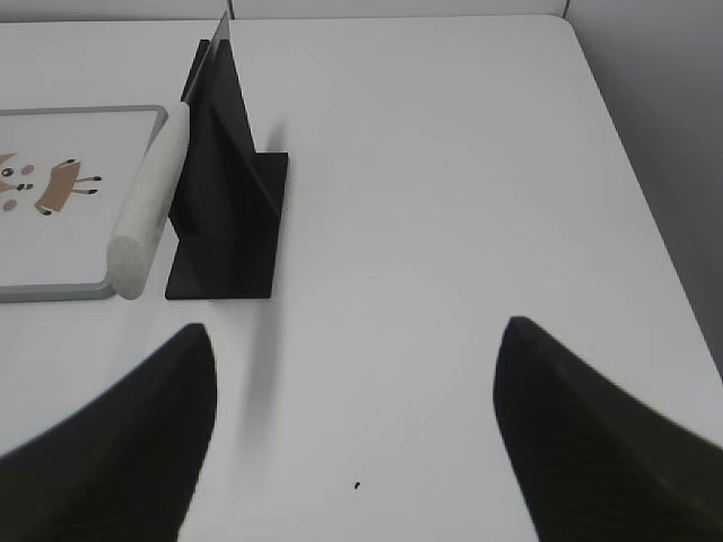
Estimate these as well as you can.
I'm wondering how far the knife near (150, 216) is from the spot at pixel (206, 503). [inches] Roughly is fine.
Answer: 7
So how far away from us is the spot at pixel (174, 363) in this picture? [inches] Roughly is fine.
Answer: 4
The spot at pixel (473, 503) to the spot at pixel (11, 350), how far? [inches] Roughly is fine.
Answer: 13
